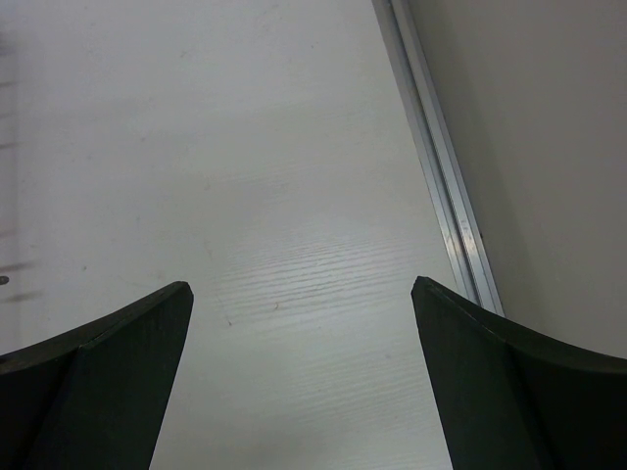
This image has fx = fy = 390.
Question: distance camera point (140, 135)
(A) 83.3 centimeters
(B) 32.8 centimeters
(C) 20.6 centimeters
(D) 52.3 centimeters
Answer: B

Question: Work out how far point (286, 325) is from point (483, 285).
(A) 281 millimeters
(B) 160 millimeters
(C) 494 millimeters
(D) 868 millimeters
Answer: B

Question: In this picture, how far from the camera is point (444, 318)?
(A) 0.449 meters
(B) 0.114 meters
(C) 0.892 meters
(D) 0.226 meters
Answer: B

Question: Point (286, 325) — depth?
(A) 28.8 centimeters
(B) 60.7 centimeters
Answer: A

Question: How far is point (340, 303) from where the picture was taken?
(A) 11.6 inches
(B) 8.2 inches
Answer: A

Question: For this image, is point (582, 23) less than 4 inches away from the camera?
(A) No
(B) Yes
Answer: A

